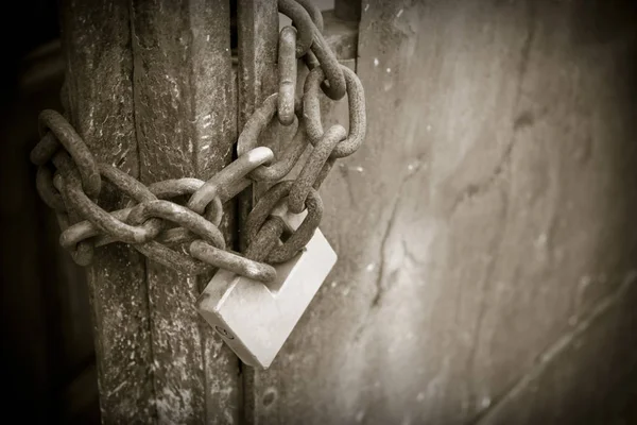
- Let me check the distance from the chain loop at (101,214) to the padlock at (268,303). Use inches. No need to be exact.
- About 3 inches.
- At what distance from the camera does the padlock at (268,303) appear? Use inches. No need to be exact.
- About 15 inches.
- Tell which is farther away: pixel (136,72) or pixel (453,60).
- Pixel (453,60).
- camera to the chain loop at (101,214) distance pls
Use inches. No need to be exact.
- About 14 inches.
- So how far away from us is pixel (270,254) in this picture? Use inches. No need to be exact.
- About 15 inches.
- Camera-to-pixel (297,103) range? Use inches. No need to be exact.
- About 15 inches.
